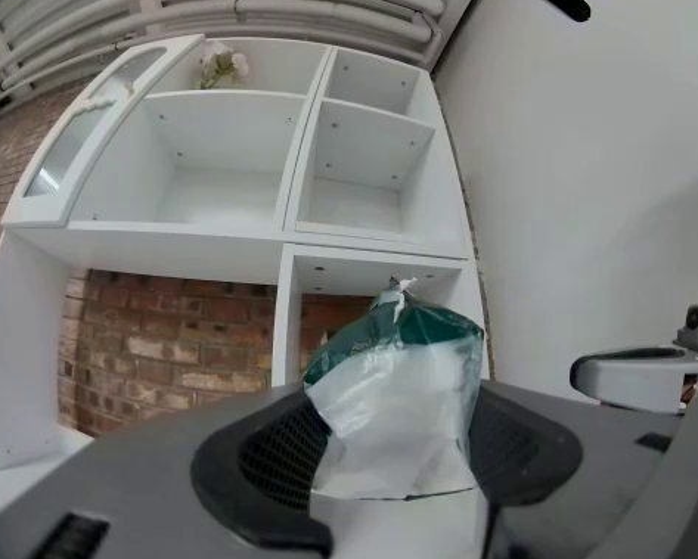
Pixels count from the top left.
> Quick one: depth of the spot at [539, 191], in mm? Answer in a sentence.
Along the camera's viewing axis, the spot at [539, 191] is 474mm out.
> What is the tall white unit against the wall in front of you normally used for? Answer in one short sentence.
It is normally used for storing or displaying household items.
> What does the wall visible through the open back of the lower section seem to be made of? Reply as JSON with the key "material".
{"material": "brick"}
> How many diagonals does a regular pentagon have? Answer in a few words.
Five diagonals
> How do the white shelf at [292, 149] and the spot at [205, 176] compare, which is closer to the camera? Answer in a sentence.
From the camera's viewpoint, the closer of the white shelf at [292, 149] and the spot at [205, 176] is the white shelf at [292, 149].
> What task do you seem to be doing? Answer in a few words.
Handling a plastic-wrapped package
